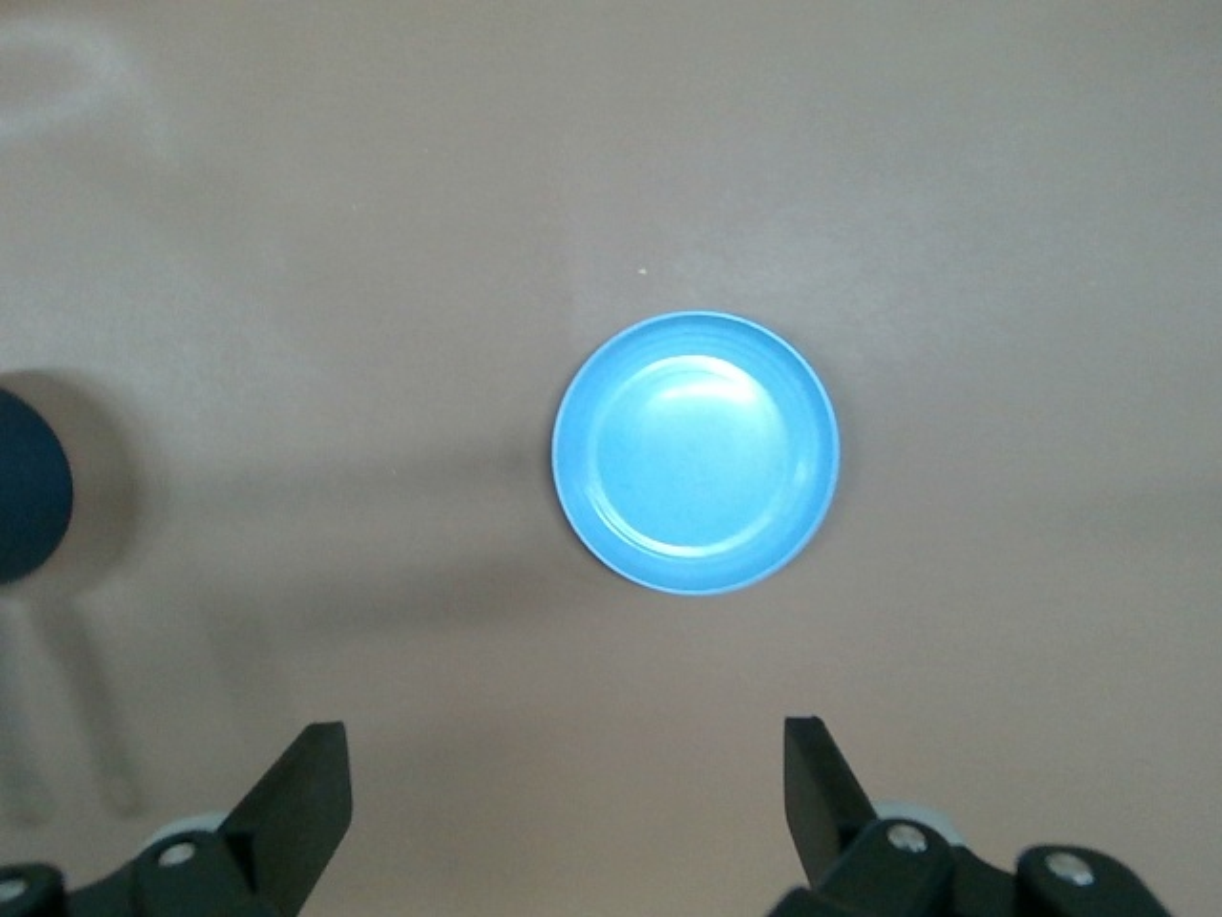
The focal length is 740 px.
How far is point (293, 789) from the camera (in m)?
0.123
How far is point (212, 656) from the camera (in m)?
0.566
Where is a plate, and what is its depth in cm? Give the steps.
Pixel: (694, 438)
Edge pixels: (552, 452), (839, 452)
Apparent size = 839 - 552 = 287 px
Physical size ≈ 20.1 cm
Depth = focal length * physical size / apparent size = 740 * 20.1 / 287 = 51.8 cm
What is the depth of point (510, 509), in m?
0.544
